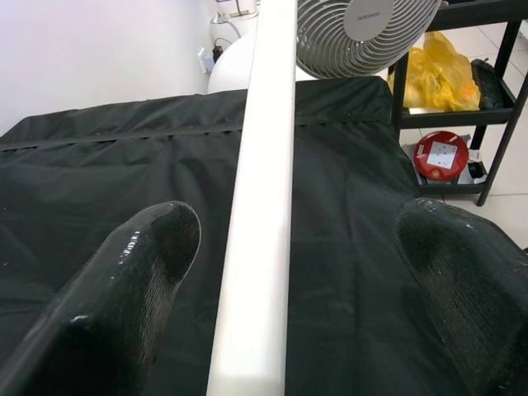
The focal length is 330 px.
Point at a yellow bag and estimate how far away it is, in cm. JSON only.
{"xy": [437, 74], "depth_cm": 93.5}
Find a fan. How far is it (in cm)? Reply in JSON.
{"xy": [363, 34], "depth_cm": 49.0}
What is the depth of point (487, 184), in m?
1.081
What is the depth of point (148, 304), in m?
0.067
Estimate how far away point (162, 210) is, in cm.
8.4
